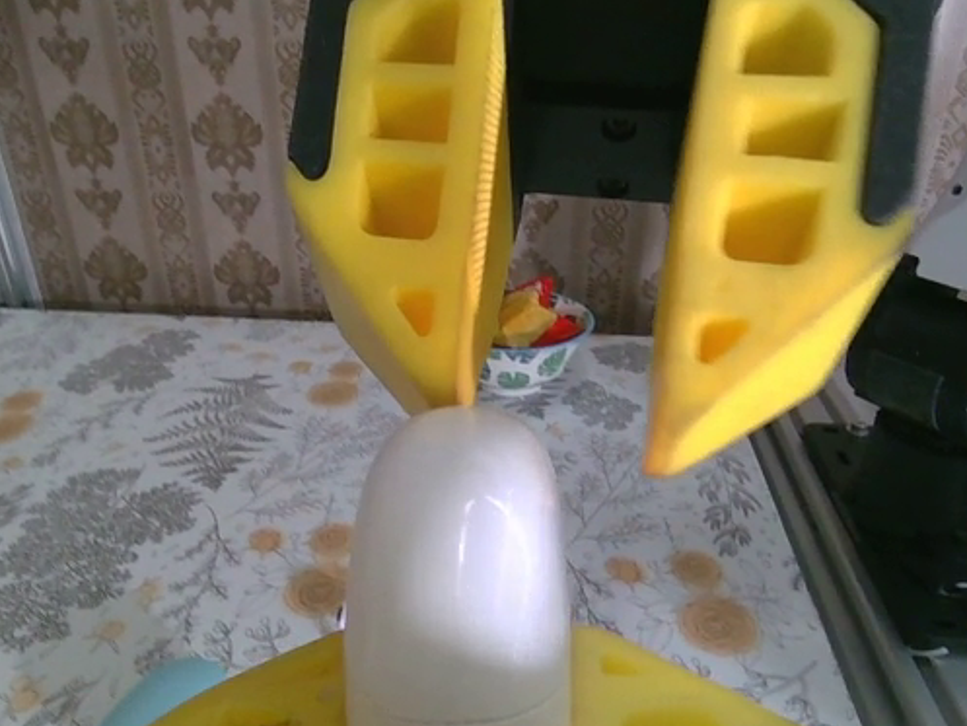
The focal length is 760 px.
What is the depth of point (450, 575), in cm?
6.1
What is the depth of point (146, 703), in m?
0.30
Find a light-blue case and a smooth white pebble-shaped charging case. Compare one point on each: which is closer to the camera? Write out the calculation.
Light-blue case: pixel (148, 699), depth ≈ 30.7 cm
Smooth white pebble-shaped charging case: pixel (454, 592), depth ≈ 6.0 cm
Comparison: 6.0 < 30.7
Closer: smooth white pebble-shaped charging case
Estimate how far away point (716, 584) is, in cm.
40.0
